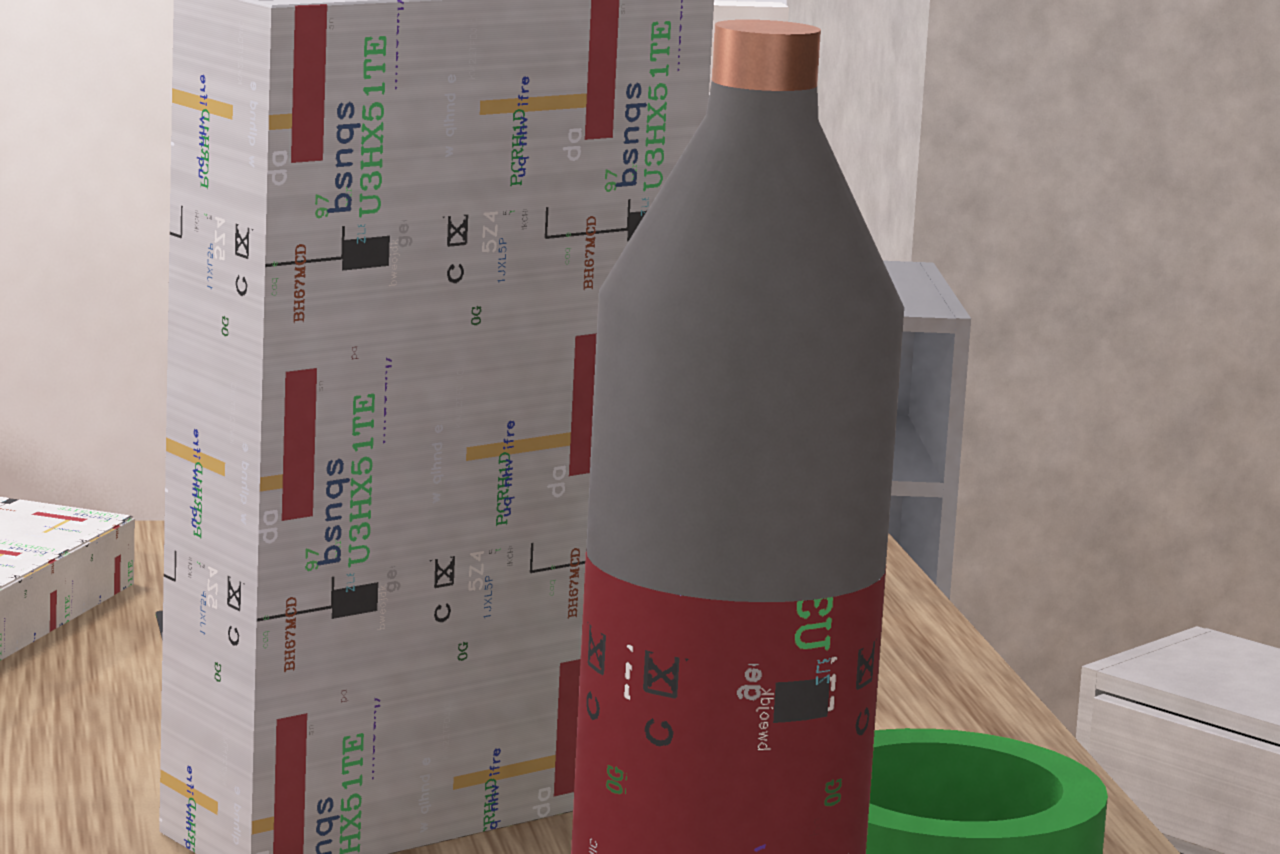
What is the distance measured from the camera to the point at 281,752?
1.13 m

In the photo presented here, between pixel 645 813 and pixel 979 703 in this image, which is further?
pixel 979 703

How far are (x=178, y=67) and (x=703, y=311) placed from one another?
258 mm

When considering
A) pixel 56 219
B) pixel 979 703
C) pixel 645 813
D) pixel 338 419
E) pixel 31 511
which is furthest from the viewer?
pixel 56 219

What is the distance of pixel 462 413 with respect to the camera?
1148 mm

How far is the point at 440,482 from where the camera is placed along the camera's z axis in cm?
114.9

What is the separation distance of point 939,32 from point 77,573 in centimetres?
228.8

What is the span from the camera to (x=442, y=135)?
43.98 inches

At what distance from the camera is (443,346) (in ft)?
3.73

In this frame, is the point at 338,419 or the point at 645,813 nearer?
the point at 645,813

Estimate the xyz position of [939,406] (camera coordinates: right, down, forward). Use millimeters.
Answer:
(255, -17, 2887)

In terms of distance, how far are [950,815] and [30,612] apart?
16.15 inches

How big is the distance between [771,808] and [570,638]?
9.57 inches

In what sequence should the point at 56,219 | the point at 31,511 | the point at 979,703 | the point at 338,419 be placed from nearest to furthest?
the point at 338,419, the point at 979,703, the point at 31,511, the point at 56,219

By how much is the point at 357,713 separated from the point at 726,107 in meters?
0.30

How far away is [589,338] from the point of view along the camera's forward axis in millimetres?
1176

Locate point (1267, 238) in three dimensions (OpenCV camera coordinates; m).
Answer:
(0.685, -0.206, 3.705)

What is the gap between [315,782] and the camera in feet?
3.75

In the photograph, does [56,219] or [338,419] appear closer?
[338,419]

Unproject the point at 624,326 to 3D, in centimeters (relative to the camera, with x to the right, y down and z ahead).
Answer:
(-0.4, -2.8, 95.2)

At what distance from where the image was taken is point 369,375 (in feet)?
3.67

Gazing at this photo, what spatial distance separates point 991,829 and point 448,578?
20.7 cm

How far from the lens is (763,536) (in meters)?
0.95
